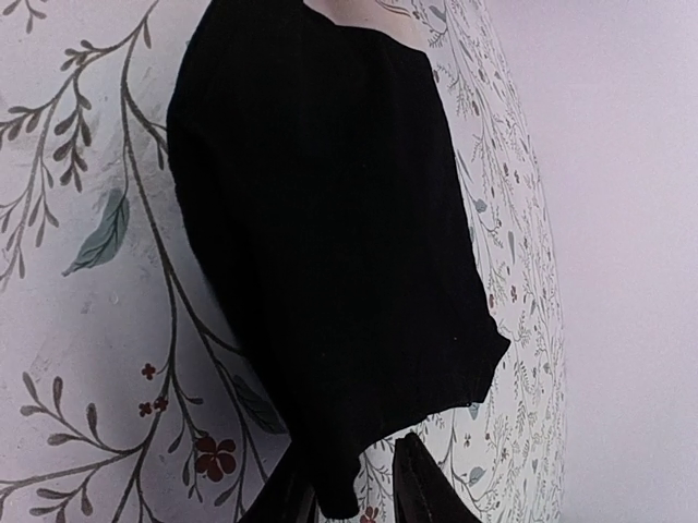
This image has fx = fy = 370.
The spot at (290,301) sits 12.3cm from the camera.
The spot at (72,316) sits 7.3cm from the camera.
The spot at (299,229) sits 13.1cm from the camera.
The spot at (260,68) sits 12.3cm from the camera.
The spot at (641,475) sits 41.0cm from the camera.
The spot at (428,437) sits 18.1cm from the camera.
